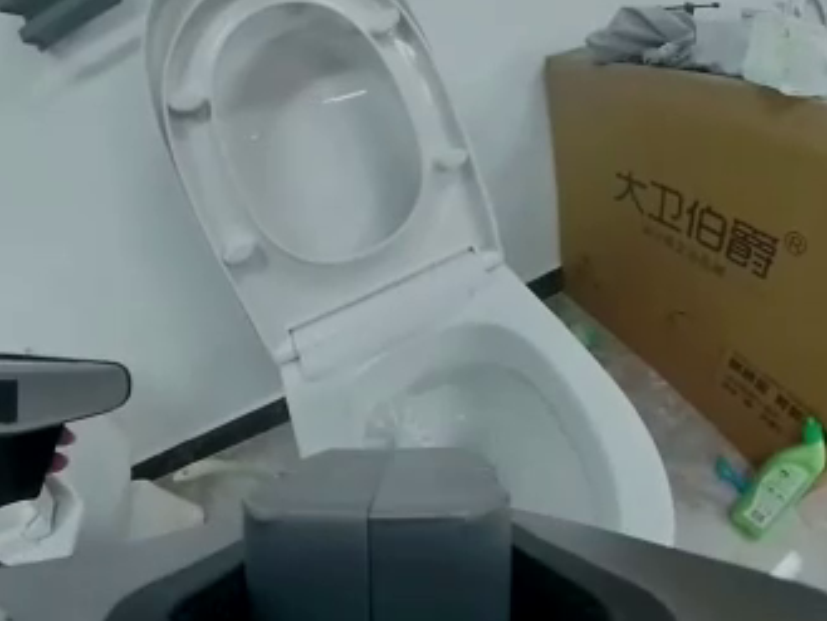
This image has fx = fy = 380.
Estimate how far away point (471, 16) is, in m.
0.632
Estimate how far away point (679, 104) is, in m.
0.458
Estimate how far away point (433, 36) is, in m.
0.638
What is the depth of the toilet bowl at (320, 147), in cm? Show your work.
Real span ≈ 37.2 cm
Edges: (262, 336), (488, 209)
Span in pixels = √((488 - 262)² + (336 - 209)²) = 259 px
Depth = focal length · real span / span in pixels = 380 · 37.2 / 259 = 54.6 cm
